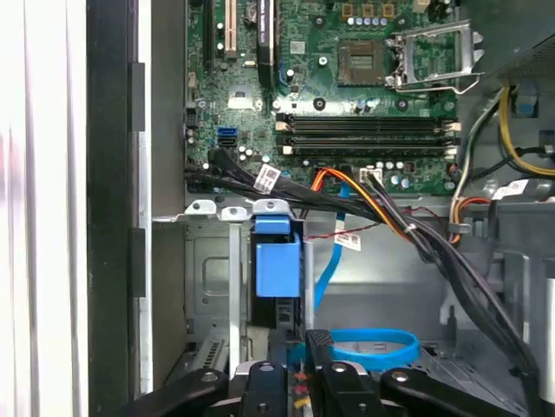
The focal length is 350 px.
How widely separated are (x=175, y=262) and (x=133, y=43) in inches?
6.90

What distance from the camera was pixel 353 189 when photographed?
0.266 meters

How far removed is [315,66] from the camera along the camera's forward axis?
0.309 meters

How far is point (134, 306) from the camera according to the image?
156 mm

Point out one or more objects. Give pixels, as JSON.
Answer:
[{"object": "blue flat cable", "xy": [373, 343]}]

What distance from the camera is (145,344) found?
15.8 cm

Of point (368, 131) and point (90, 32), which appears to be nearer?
point (90, 32)

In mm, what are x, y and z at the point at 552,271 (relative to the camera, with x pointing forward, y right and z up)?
(202, 165, -35)

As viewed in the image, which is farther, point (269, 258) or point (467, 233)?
point (467, 233)

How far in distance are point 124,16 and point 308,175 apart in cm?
19.0

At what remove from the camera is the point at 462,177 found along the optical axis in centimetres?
30.1

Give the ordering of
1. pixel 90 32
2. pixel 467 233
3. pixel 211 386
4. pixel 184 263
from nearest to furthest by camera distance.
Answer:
1. pixel 211 386
2. pixel 90 32
3. pixel 467 233
4. pixel 184 263

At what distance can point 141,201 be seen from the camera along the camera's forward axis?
157 millimetres

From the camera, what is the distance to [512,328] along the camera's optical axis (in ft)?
0.666

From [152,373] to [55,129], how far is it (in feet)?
0.899

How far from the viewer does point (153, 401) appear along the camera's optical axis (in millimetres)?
98

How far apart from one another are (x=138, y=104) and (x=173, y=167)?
0.356ft

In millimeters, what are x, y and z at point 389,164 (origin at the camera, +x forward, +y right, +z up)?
(298, 99, 41)
